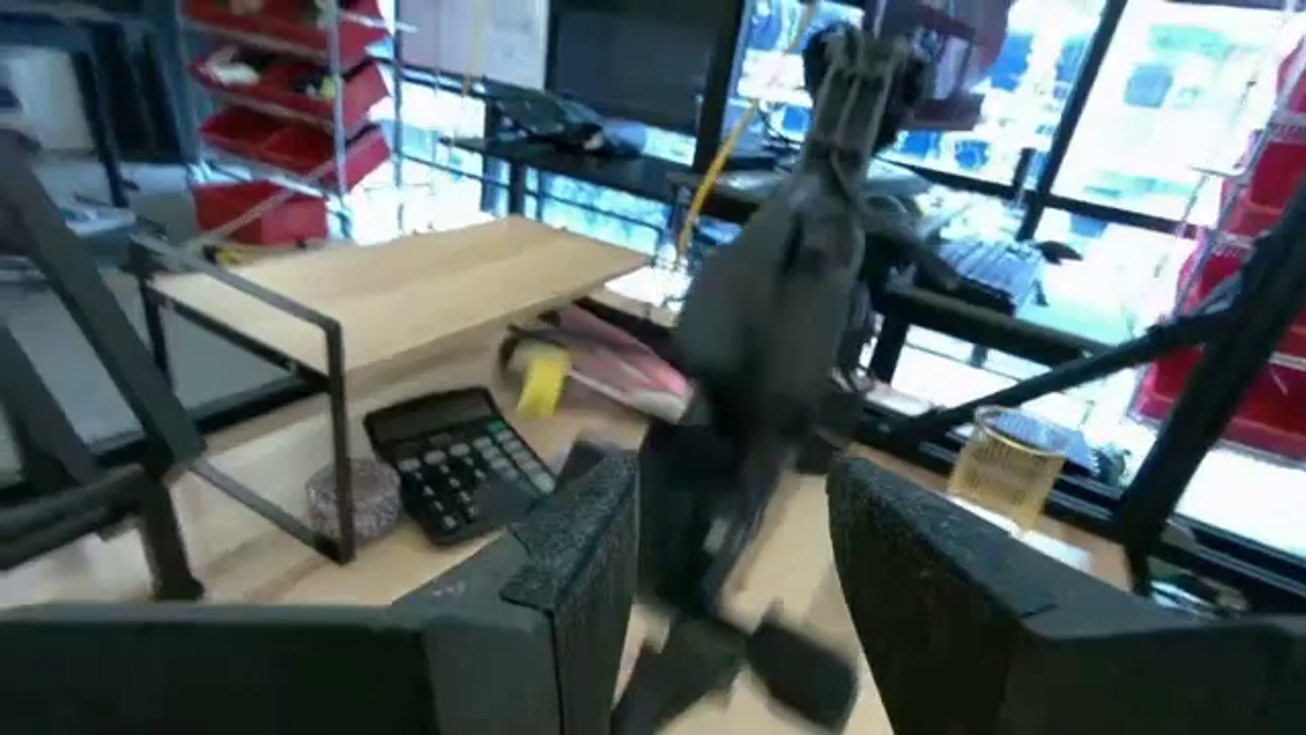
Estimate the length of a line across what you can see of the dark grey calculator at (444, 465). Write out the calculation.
Actual span ≈ 10.9 cm
Opposite edges: (401, 488), (513, 430)
Span in pixels = √((513 - 401)² + (488 - 430)²) = 126 px
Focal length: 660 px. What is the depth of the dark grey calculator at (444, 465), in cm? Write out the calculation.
Distance from the camera = focal length × actual span / span in pixels = 660 × 10.9 / 126 = 57.1 cm
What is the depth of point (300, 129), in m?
3.541
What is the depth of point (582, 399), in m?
0.749
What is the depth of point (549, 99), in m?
3.182
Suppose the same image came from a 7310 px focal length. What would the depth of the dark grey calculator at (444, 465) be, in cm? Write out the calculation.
Distance from the camera = focal length × actual span / span in pixels = 7310 × 10.9 / 126 = 632.4 cm
